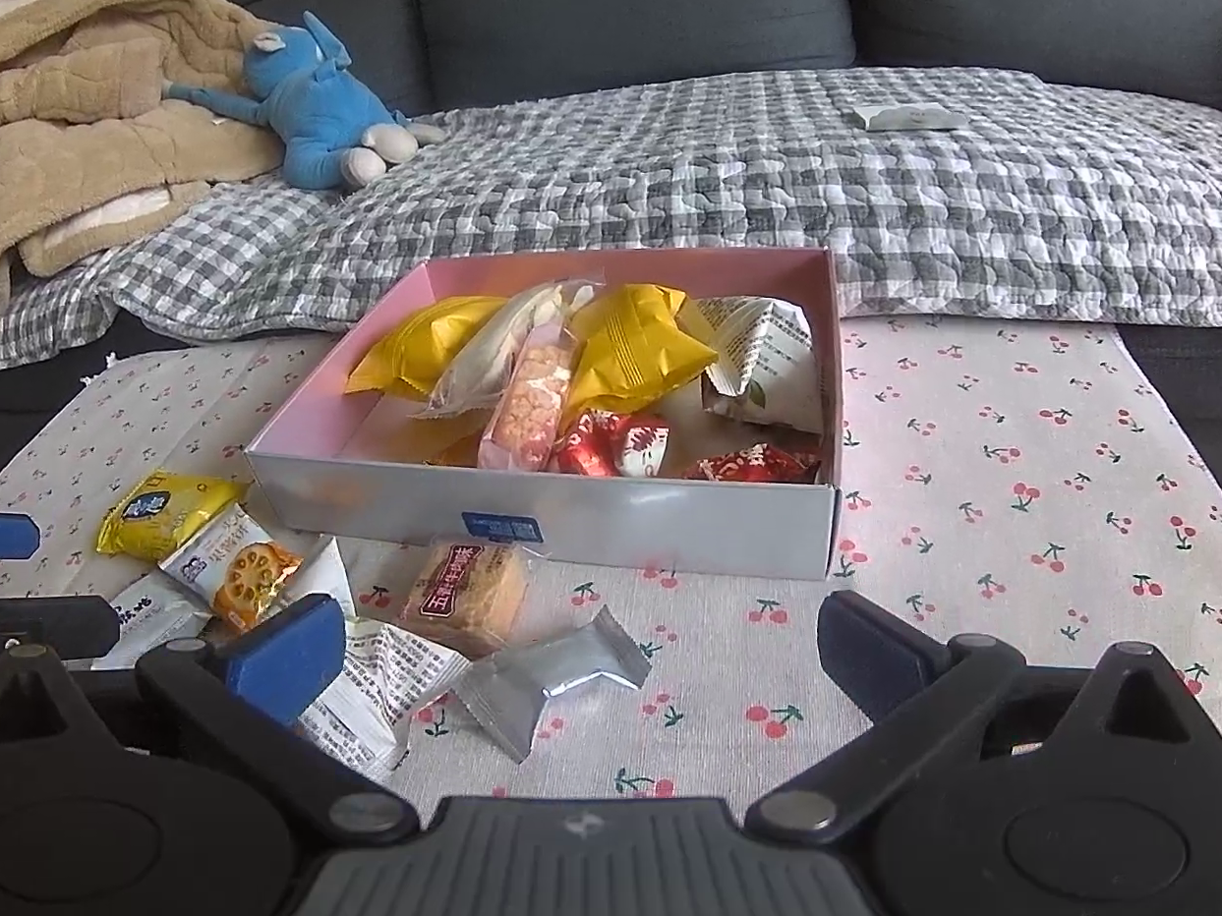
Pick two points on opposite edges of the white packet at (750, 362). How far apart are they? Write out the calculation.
Physical span ≈ 5.6 cm
Edge pixels: (748, 297), (752, 422)
Apparent span = √((752 − 748)² + (422 − 297)²) = 125 px
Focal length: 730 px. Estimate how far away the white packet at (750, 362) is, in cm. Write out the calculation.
Depth = focal length × physical span ÷ apparent span = 730 × 5.6 ÷ 125 = 32.7 cm
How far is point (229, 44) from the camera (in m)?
0.896
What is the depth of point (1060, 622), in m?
0.214
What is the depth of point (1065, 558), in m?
0.235
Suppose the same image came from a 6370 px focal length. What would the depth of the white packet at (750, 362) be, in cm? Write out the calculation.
Depth = focal length × physical span ÷ apparent span = 6370 × 5.6 ÷ 125 = 285.4 cm
